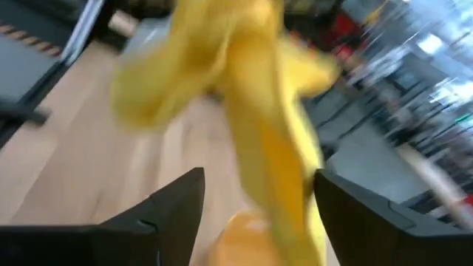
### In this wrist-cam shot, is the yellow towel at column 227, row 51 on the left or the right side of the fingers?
left

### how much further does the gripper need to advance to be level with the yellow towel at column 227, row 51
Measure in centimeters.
1.5 cm

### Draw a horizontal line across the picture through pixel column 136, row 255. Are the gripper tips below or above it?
above

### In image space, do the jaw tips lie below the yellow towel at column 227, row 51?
yes

